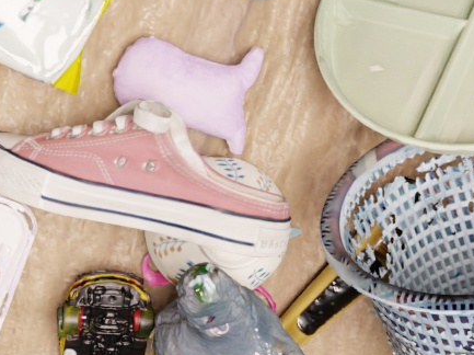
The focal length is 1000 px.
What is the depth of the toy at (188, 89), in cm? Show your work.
Opposite edges: (112, 72), (244, 100)
Real span ≈ 10.1 cm
Span in pixels = √((244 - 112)² + (100 - 72)²) = 135 px
Depth = focal length × real span / span in pixels = 1000 × 10.1 / 135 = 74.8 cm
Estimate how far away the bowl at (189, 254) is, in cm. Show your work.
Opposite edges: (147, 247), (285, 248)
Real span ≈ 10.6 cm
Span in pixels = √((285 - 147)² + (248 - 247)²) = 138 px
Depth = focal length × real span / span in pixels = 1000 × 10.6 / 138 = 76.8 cm
